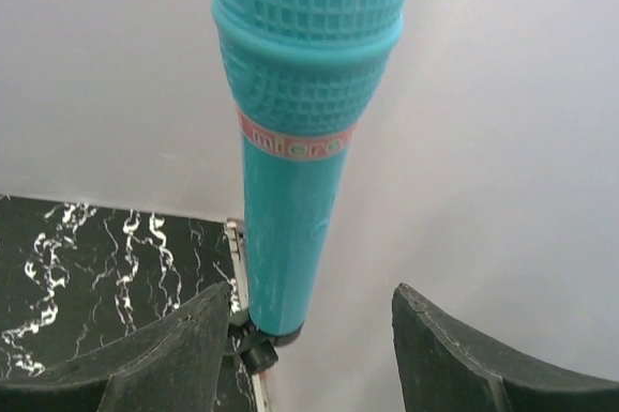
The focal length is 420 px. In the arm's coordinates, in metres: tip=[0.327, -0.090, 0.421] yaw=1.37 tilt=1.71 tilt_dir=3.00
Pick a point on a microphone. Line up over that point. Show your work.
Microphone: at (297, 138)
Where the gripper would land: below the picture
Offset right in the picture ≈ -0.027 m
Offset up in the picture ≈ -0.001 m
Picture right, in the arm's axes = (cos(yaw), sin(yaw)) = (cos(1.37), sin(1.37)) = (0.199, 0.980)
Picture up, in the arm's axes = (-sin(yaw), cos(yaw)) = (-0.980, 0.199)
Move = offset right * picture right + offset up * picture up = -0.027 * (0.199, 0.980) + (-0.001) * (-0.980, 0.199) = (-0.004, -0.027) m
New position = tip + move = (0.327, -0.090) + (-0.004, -0.027) = (0.323, -0.117) m
Length of the move = sqrt((-0.004)^2 + (-0.027)^2) = 0.027 m
Already lined up (within 0.02 m)? 0.027 >= 0.02, so no
